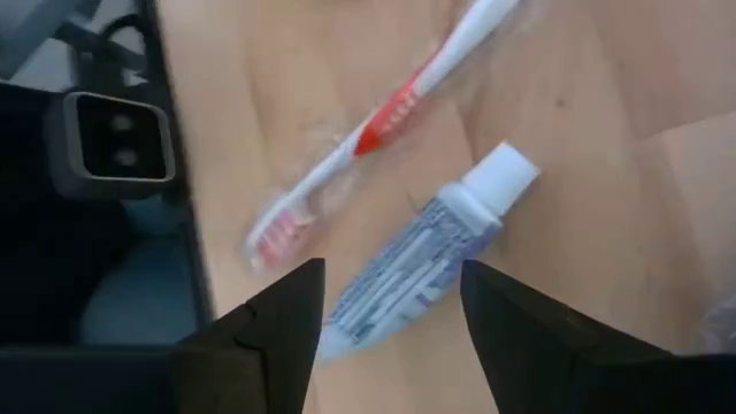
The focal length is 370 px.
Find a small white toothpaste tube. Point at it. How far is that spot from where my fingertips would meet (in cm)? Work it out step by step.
Where the fingertips would meet: at (401, 272), depth: about 10.9 cm
Small white toothpaste tube: at (405, 281), depth: about 11.9 cm
Forward = object depth - fingertip depth = 11.9 - 10.9 = 1.0 cm
Right of the fingertips: about 0.2 cm
Down from the fingertips: about 0.5 cm
Straight-line distance = sqrt(forward^2 + right^2 + down^2) = sqrt(1.0^2 + 0.2^2 + 0.5^2) = 1.1 cm
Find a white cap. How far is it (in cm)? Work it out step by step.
Location: (497, 182)
Edge pixels: (481, 161), (521, 195)
Size in the image = sqrt((521 - 481)^2 + (195 - 161)^2) = 52 px
True size: about 1.6 cm
Distance from the camera = focal length * true size / size in the image = 370 * 1.6 / 52 = 11.4 cm
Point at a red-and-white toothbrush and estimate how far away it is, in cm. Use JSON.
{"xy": [277, 236], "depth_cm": 17.2}
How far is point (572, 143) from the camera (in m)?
0.114
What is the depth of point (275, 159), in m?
0.173
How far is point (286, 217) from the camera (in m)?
0.168
